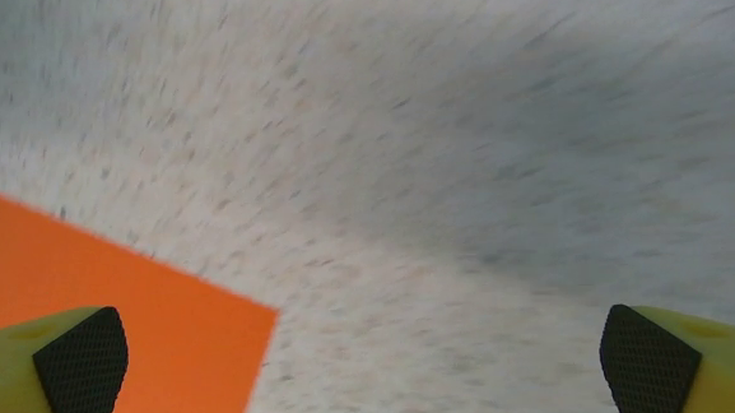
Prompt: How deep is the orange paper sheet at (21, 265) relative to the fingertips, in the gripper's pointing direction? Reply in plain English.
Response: Estimated 11.0 cm.

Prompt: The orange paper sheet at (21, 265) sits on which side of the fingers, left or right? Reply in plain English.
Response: Looks like left.

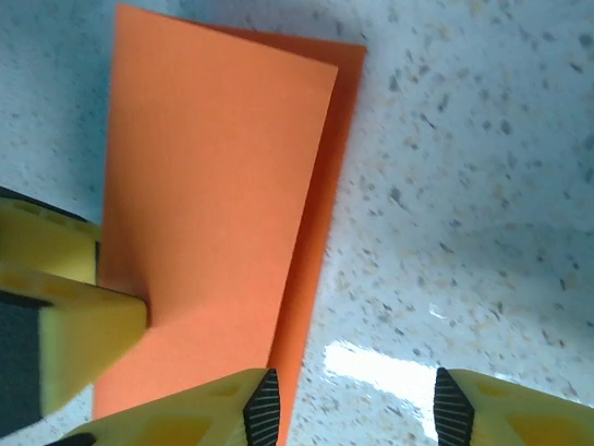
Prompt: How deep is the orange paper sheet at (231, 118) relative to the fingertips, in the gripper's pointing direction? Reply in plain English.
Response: Estimated 6.0 cm.

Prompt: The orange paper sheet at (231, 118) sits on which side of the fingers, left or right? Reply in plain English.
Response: Looks like left.

